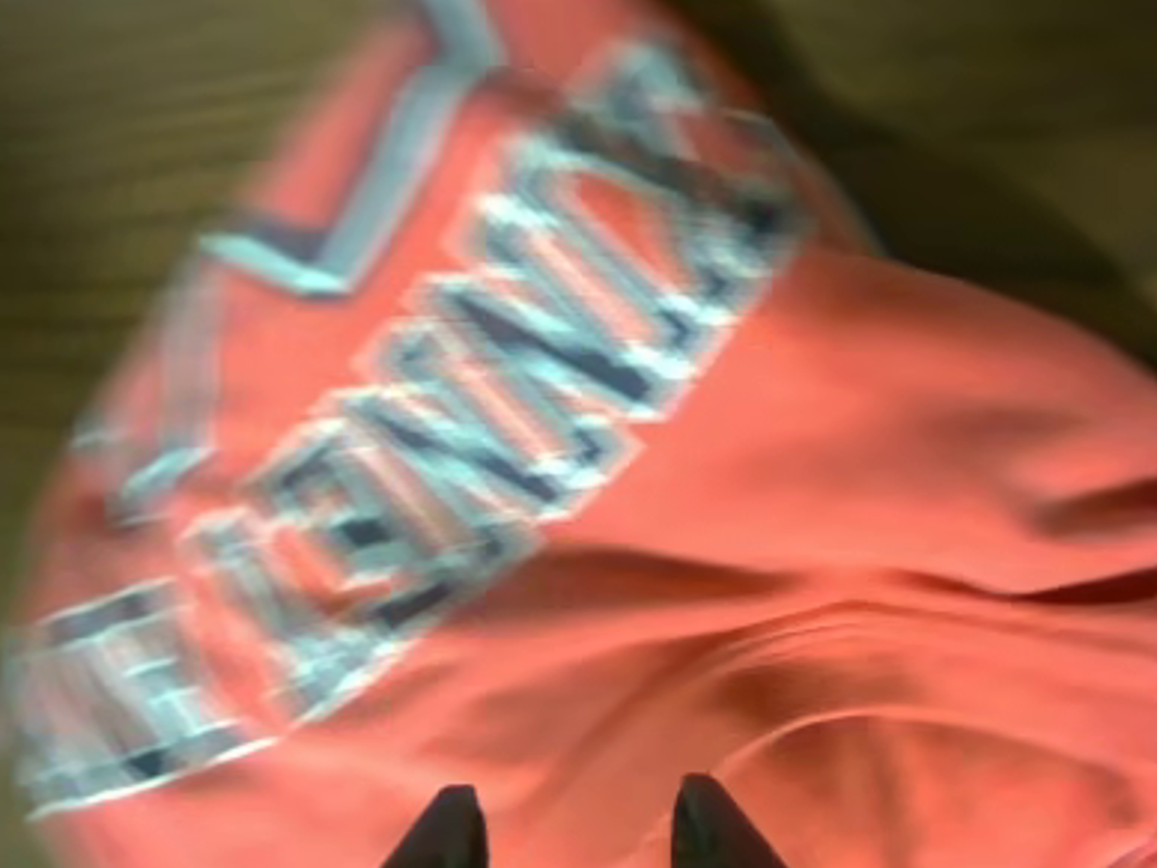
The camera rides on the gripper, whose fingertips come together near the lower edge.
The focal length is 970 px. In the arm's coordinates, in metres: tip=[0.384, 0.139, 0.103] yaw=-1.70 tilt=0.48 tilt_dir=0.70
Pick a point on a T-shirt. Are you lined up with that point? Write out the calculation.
T-shirt: pixel (585, 493)
Spot straight below the gripper: (755, 633)
Error right in the picture ≈ -0.033 m
Error up in the picture ≈ 0.025 m
Picture right, in the arm's axes = (cos(yaw), sin(yaw)) = (cos(-1.70), sin(-1.70)) = (-0.129, -0.992)
Picture up, in the arm's axes = (-sin(yaw), cos(yaw)) = (0.992, -0.129)
Move = error right * picture right + error up * picture up = -0.033 * (-0.129, -0.992) + 0.025 * (0.992, -0.129) = (0.029, 0.030) m
New position = tip + move = (0.384, 0.139) + (0.029, 0.030) = (0.413, 0.169) m
Length of the move = sqrt(0.029^2 + 0.030^2) = 0.042 m
Lined up (within 0.02 m)? 0.042 >= 0.02, so no
